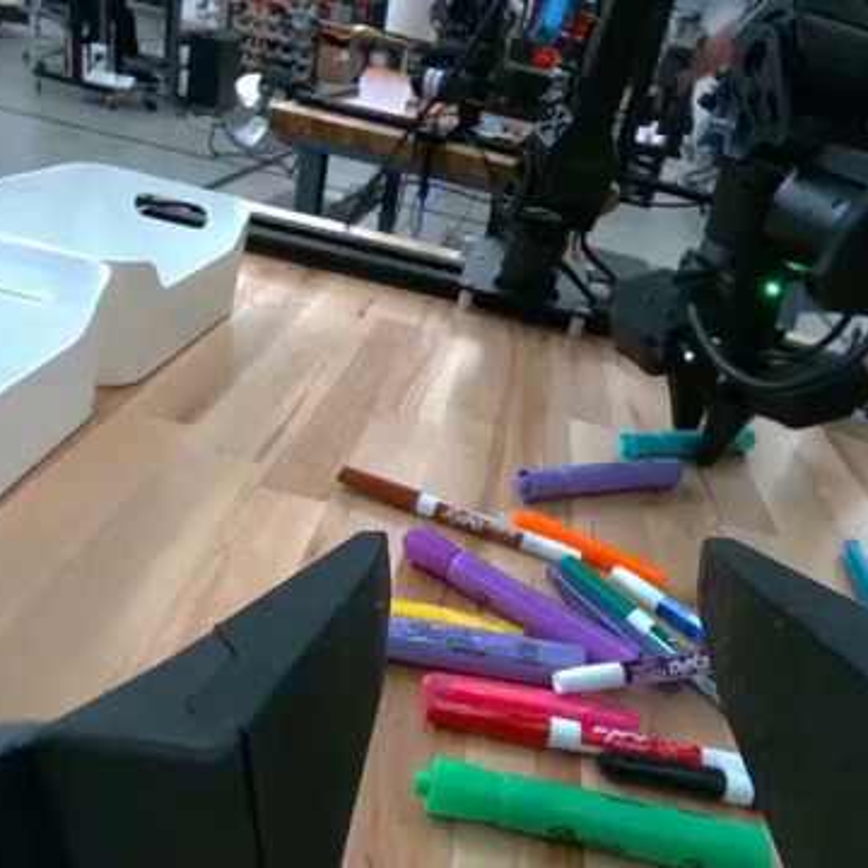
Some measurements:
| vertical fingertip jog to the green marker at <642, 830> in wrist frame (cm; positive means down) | 15.1 |
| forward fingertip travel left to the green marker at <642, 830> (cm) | 9.9 |
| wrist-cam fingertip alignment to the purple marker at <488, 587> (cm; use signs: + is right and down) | (-1.2, 12.9) |
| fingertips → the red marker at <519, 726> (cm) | 19.9 |
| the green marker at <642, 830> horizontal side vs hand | right |
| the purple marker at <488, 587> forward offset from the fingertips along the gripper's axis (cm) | 21.6 |
